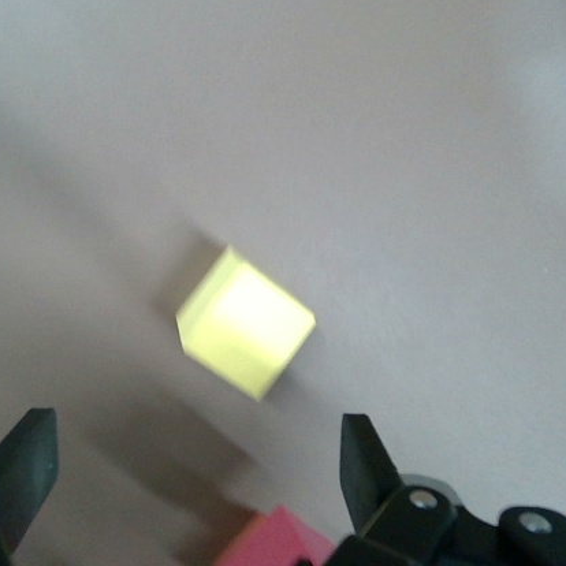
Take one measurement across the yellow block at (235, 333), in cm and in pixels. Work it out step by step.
Physical size ≈ 6.5 cm
Edges: (210, 368), (273, 283)
Size in pixels = √((273 − 210)² + (368 − 283)²) = 106 px
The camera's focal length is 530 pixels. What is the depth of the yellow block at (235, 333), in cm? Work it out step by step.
Depth = focal length × physical size ÷ size in pixels = 530 × 6.5 ÷ 106 = 32.5 cm
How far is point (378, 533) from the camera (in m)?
0.094
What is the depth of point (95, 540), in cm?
39.4
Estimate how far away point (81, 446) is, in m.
0.382
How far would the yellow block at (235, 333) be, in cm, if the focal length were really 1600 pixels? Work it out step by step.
Depth = focal length × physical size ÷ size in pixels = 1600 × 6.5 ÷ 106 = 98.1 cm
